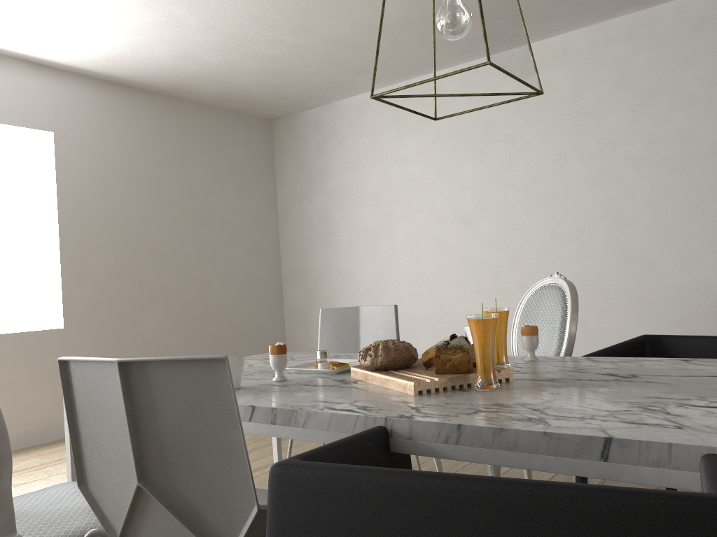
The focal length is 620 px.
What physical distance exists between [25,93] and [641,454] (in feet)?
13.5

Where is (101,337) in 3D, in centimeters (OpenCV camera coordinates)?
(-172, 46, 415)

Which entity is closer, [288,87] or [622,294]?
[622,294]

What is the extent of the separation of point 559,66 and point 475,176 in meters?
0.90

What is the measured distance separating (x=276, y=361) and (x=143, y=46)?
2.86 metres

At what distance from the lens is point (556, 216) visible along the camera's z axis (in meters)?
4.07

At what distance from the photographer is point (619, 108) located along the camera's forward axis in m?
3.82

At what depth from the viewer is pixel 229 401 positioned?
92 centimetres

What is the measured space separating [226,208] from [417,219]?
5.21ft

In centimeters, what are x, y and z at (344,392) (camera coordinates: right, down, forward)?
(-3, 29, 144)

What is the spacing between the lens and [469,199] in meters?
4.44

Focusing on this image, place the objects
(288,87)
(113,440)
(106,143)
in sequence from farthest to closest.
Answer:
(288,87) → (106,143) → (113,440)

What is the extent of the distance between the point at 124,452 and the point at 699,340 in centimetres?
181

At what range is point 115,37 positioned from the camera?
3625 millimetres

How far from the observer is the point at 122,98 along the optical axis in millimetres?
4405

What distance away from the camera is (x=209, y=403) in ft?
3.04

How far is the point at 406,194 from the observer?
4757 mm

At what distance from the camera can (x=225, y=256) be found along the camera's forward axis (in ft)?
16.6

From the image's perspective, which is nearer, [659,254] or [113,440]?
[113,440]

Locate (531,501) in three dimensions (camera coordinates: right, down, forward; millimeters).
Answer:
(194, 261, 694)

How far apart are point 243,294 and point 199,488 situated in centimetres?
429

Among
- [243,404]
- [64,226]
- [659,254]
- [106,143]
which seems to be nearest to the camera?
[243,404]
